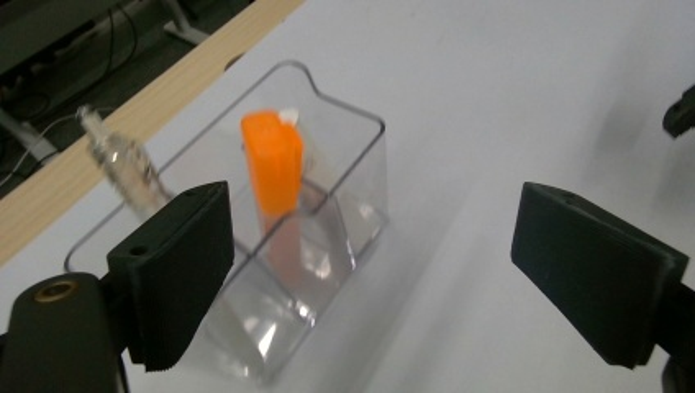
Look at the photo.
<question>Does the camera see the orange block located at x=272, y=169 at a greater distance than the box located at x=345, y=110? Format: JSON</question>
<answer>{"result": false}</answer>
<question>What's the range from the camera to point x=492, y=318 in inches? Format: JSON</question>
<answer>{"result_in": 7.6}</answer>
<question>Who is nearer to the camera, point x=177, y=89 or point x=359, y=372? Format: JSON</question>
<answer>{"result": "point x=359, y=372"}</answer>
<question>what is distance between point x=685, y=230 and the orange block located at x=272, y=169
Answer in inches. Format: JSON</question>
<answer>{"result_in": 9.4}</answer>
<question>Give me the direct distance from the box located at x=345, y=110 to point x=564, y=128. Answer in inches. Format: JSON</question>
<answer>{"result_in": 7.1}</answer>
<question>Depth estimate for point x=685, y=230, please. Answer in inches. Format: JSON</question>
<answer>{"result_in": 8.1}</answer>
